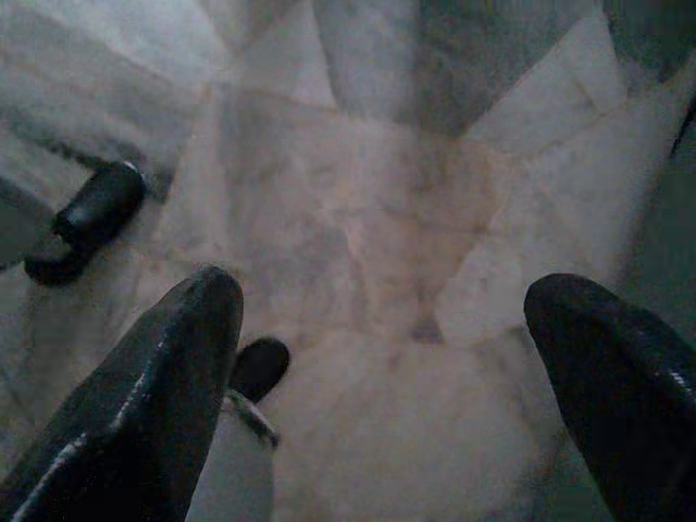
> What's the camera depth reading for the spot at (x=484, y=20)? A rough figure will do.
roughly 690 mm
> Tell me how far into the scene the spot at (x=335, y=463) sits, measured from the camera. A rough figure will do.
roughly 687 mm
> Give the depth of the spot at (x=383, y=202) relative to the camera. A rough figure will do.
roughly 680 mm
> Guess how far the spot at (x=197, y=83) is from the lens. A rough figure will do.
roughly 630 mm
> Estimate the camera's range to the spot at (x=440, y=306). A rough figure will do.
roughly 700 mm
> distance camera the spot at (x=509, y=355)
A rough figure will do.
roughly 718 mm
> At what distance from the camera does the spot at (x=402, y=364) appear? A rough figure will do.
roughly 695 mm
